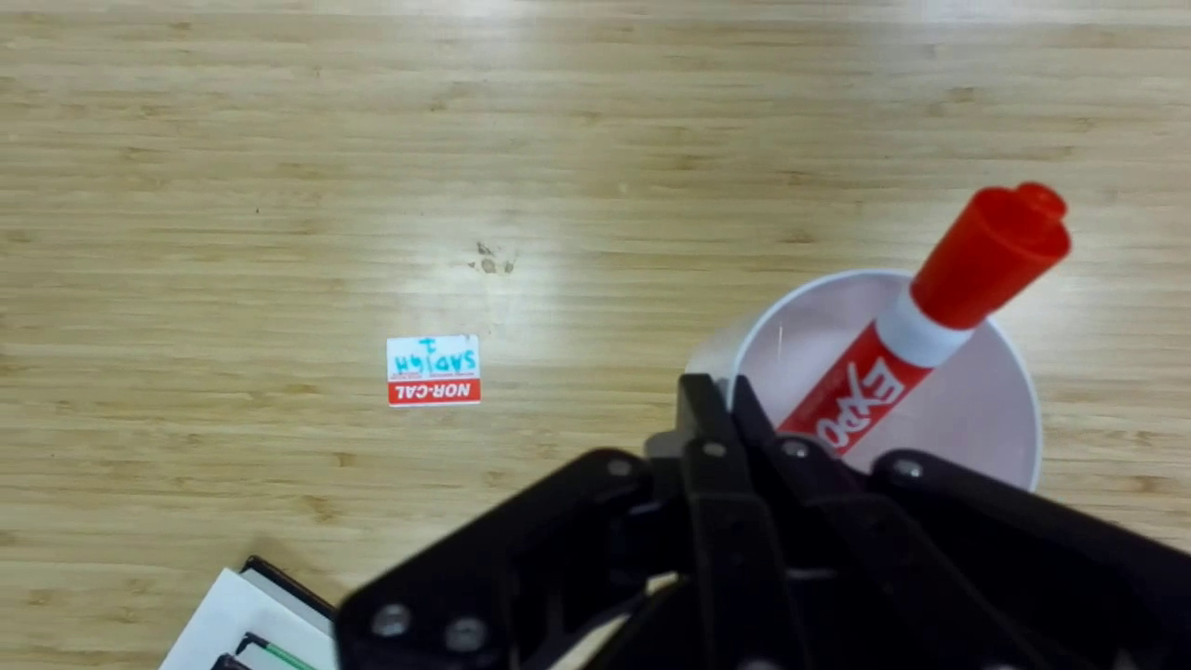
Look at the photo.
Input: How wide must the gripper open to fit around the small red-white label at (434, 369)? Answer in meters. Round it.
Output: 0.05
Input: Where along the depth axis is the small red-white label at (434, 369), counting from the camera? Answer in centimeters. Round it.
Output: 38
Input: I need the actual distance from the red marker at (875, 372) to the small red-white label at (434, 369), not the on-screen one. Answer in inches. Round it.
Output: 11
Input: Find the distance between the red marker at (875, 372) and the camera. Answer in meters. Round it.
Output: 0.15
